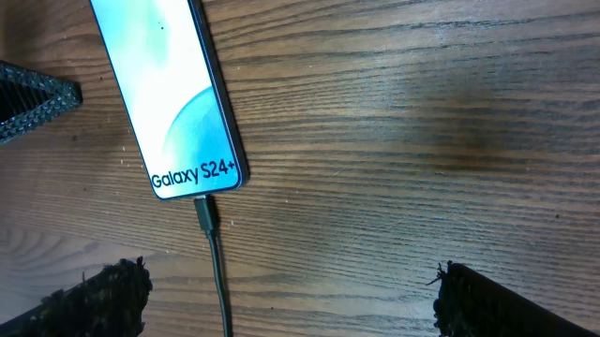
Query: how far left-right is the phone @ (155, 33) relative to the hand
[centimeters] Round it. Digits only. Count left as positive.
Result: 8
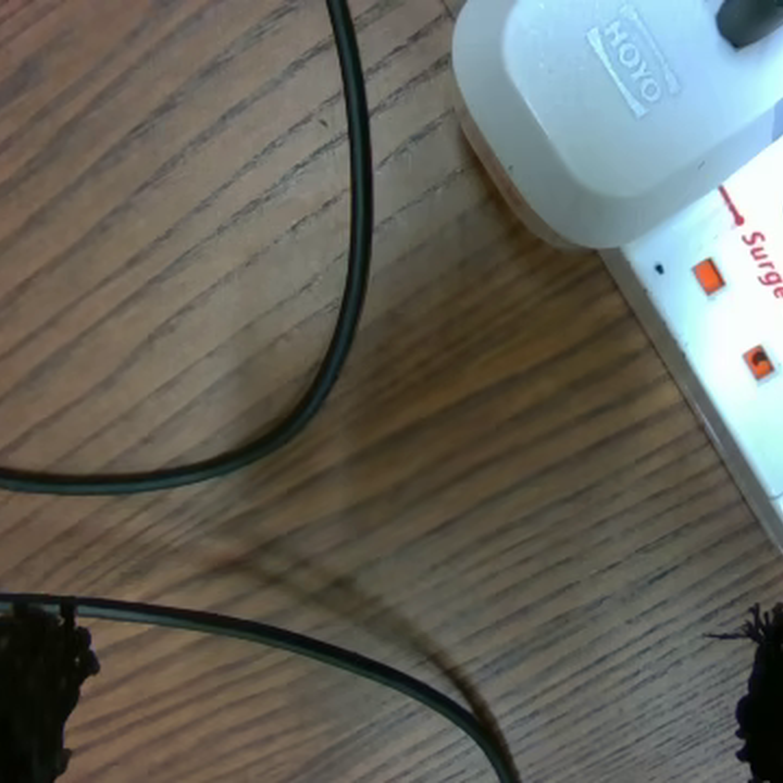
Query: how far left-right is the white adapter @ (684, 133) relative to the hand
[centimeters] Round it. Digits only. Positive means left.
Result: -4
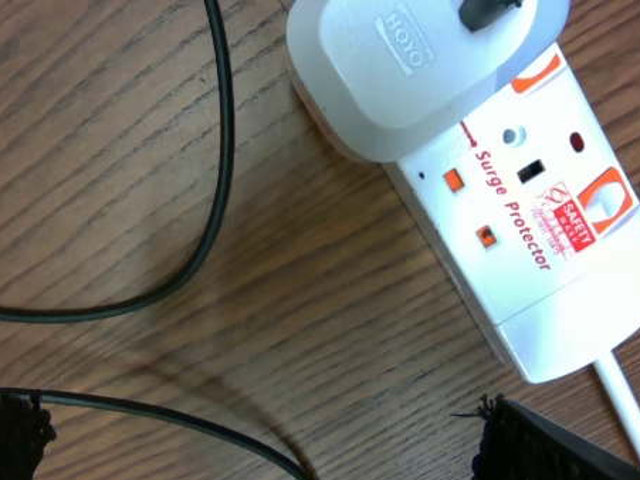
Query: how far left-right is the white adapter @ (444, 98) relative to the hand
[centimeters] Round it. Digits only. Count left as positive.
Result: -4
